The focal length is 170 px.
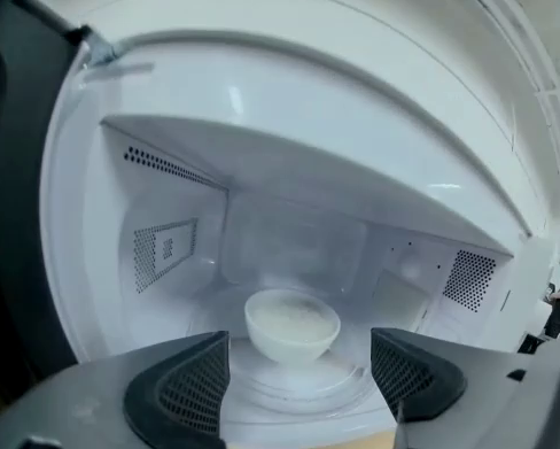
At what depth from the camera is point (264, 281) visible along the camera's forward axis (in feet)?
1.040

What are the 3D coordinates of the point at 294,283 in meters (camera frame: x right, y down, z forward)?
(0.027, 0.113, 0.321)

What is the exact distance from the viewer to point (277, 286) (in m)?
0.319

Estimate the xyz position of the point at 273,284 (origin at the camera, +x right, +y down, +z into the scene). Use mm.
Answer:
(-13, 114, 319)

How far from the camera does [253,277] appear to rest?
0.316 metres

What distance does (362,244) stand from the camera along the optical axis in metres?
0.314

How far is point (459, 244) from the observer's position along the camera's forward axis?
133 mm

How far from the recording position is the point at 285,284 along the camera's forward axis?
320 millimetres

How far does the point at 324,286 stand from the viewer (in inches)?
12.73

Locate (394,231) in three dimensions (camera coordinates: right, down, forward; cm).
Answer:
(18.4, 0.8, 24.5)

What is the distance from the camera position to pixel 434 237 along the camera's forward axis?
16.9 centimetres

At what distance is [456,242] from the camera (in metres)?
0.137
